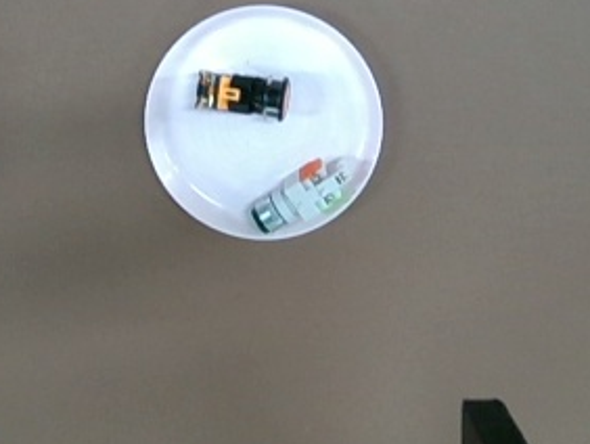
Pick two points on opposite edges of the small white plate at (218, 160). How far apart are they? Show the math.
Physical span ≈ 18.5 cm
Edge pixels: (145, 123), (381, 123)
Apparent span = 381 - 145 = 236 px
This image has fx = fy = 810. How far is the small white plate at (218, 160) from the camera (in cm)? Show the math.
Distance from the camera = focal length × physical span / apparent span = 810 × 18.5 / 236 = 63.5 cm
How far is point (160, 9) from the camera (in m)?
0.631
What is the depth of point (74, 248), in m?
0.672
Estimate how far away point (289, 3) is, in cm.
62.7
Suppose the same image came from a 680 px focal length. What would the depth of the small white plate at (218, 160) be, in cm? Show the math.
Distance from the camera = focal length × physical span / apparent span = 680 × 18.5 / 236 = 53.3 cm
